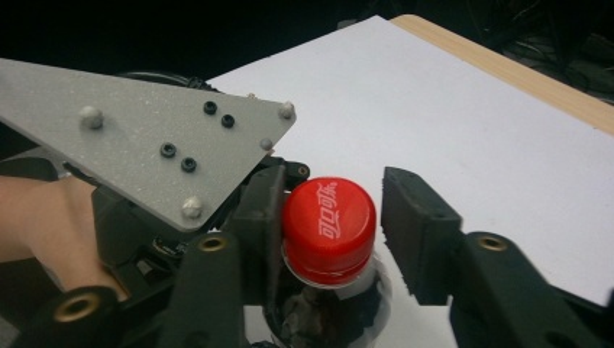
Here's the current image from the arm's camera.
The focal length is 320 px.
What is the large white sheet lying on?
The white sheet is lying on a table with a light wooden edge.

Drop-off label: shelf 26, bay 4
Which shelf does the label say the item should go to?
Shelf 26

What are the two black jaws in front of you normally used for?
They are normally used for gripping and holding objects.

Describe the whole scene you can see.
A bottle with a red cap and dark contents stands between two black gripper jaws, over a white surface with a wooden edge. A grey triangular plate with black screws and small whitish knobs is at the left, with part of a person's hand or arm below it. The background is dark.

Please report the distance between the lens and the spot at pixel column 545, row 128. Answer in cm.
39.6 cm

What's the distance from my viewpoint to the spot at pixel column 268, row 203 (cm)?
8.3 cm

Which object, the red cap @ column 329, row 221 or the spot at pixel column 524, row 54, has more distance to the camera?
the spot at pixel column 524, row 54

